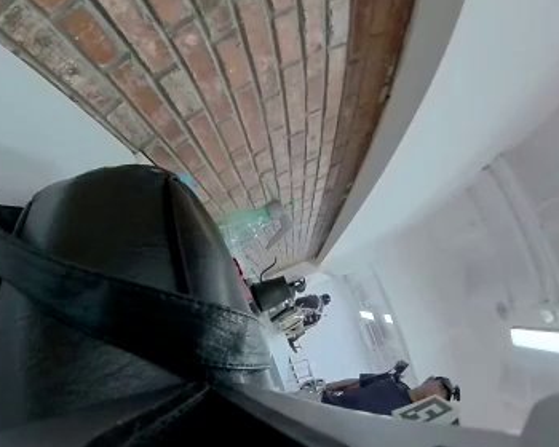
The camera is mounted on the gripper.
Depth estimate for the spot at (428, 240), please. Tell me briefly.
From where the picture was taken, the spot at (428, 240) is about 299.6cm away.

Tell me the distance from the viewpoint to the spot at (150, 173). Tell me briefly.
The distance between the lens and the spot at (150, 173) is 15.5cm.

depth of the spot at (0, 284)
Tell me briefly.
Measured from the camera, the spot at (0, 284) is 7.5cm away.

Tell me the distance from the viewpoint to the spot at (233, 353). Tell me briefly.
Looking through the camera, the spot at (233, 353) is about 10.7cm away.

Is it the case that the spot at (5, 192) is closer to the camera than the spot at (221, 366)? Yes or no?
no

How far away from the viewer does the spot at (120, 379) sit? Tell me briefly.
The estimated depth of the spot at (120, 379) from the camera is 7.7cm.

